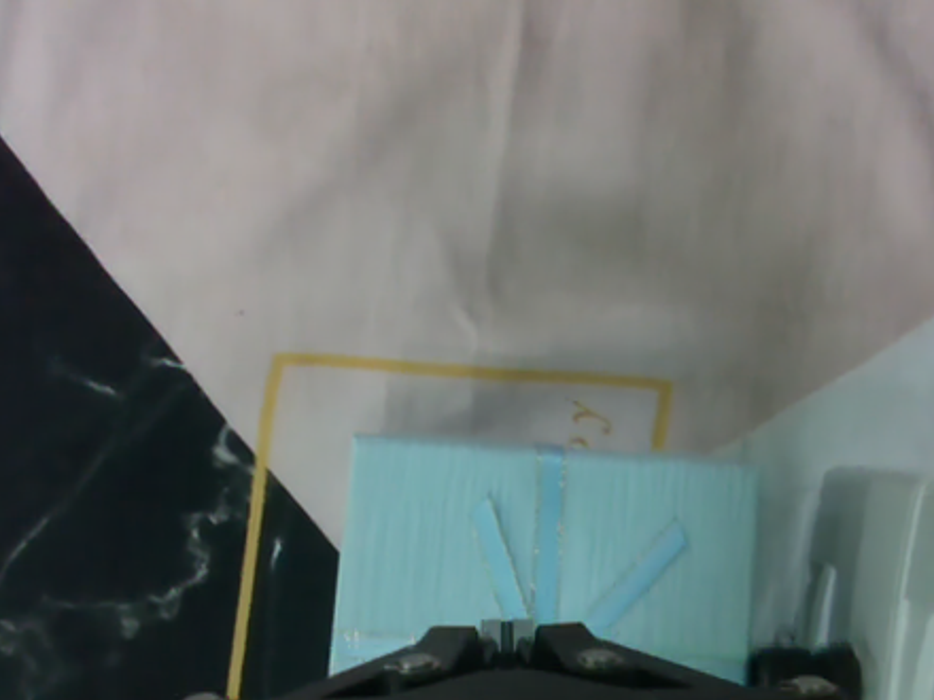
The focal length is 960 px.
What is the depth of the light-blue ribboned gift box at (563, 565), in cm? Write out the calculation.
Actual span ≈ 14.8 cm
Edge pixels: (341, 553), (750, 576)
Span in pixels = √((750 − 341)² + (576 − 553)²) = 410 px
Depth = focal length × actual span / span in pixels = 960 × 14.8 / 410 = 34.7 cm
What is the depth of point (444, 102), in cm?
42.4
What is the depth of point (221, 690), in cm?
40.5
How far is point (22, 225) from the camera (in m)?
0.411
